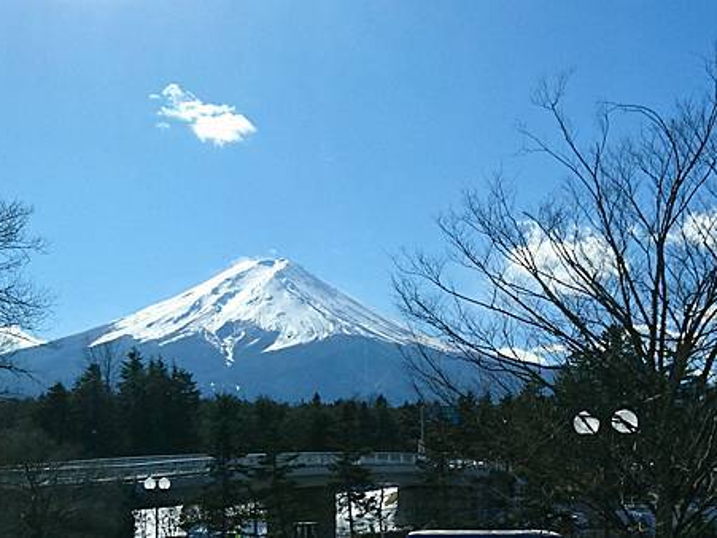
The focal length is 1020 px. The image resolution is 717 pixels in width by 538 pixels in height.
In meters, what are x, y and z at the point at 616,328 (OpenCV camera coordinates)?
(1.80, 0.42, 7.05)

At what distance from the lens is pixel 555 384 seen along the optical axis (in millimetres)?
7376

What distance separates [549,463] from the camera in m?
6.80

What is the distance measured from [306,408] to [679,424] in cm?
5153

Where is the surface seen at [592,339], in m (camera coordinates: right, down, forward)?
(1.63, 0.49, 7.04)

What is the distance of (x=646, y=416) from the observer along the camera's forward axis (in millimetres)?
6691

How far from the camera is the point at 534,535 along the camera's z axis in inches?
292

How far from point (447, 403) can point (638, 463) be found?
62.0 inches

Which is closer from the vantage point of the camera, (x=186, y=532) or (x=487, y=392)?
(x=487, y=392)

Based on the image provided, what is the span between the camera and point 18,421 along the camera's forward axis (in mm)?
35053

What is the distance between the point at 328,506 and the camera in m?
41.3

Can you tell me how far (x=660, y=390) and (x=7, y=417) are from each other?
1059 inches

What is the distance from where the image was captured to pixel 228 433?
126 ft

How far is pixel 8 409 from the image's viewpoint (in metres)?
26.7

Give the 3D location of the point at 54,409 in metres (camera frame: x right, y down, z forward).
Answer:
(-16.39, 7.60, 55.67)

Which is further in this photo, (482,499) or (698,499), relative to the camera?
(482,499)

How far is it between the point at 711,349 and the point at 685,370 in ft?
0.72

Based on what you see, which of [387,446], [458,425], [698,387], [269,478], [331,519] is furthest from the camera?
[387,446]

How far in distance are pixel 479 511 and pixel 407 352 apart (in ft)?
6.75

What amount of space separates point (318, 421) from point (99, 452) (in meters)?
14.3

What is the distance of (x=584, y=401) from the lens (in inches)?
279

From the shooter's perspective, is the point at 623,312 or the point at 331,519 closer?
the point at 623,312

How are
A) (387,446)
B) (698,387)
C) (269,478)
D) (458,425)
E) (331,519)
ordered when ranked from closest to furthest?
(698,387), (458,425), (269,478), (331,519), (387,446)
